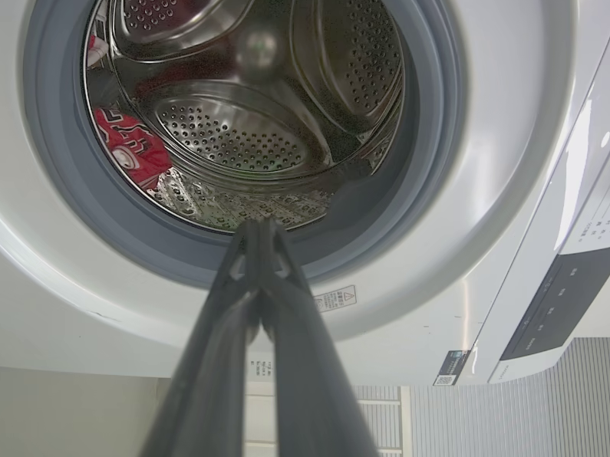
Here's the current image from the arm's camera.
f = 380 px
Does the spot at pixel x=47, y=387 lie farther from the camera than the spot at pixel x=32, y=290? Yes.
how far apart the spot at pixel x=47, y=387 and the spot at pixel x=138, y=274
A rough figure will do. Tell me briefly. About 0.64 m apart.
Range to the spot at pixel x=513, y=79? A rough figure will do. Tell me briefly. 0.28 m, roughly.
